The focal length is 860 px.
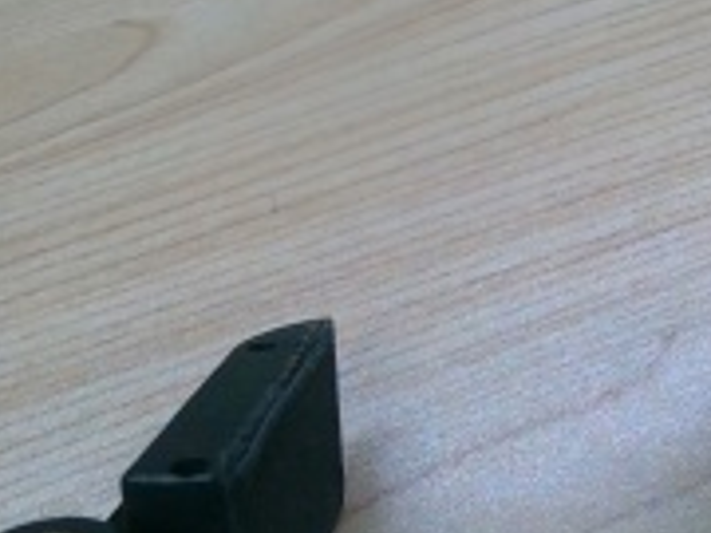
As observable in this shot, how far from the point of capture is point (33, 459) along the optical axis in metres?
0.12

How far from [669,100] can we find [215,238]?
75 mm

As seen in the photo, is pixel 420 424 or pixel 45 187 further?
pixel 45 187

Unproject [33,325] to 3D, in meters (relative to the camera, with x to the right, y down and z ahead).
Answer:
(-0.044, 0.009, 0.129)

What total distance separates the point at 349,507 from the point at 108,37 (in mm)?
98

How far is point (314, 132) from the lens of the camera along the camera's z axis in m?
0.14

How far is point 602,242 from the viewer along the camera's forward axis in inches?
4.84

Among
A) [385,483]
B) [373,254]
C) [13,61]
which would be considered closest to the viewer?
[385,483]

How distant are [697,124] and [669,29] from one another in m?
0.02

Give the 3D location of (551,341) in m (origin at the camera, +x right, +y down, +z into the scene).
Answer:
(0.027, 0.010, 0.115)

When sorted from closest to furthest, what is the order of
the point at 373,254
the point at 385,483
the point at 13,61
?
the point at 385,483 < the point at 373,254 < the point at 13,61

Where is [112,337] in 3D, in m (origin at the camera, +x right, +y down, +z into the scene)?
(-0.033, 0.010, 0.126)

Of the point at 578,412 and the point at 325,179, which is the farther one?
the point at 325,179

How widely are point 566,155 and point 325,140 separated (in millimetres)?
38

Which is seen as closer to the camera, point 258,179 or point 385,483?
point 385,483

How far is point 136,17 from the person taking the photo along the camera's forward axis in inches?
6.46

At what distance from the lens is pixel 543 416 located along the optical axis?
10.9 centimetres

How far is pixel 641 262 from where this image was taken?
0.12m

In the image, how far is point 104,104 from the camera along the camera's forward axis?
153mm

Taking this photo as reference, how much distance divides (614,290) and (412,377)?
0.03m

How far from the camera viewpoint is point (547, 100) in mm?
140

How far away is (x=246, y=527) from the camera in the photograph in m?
0.07
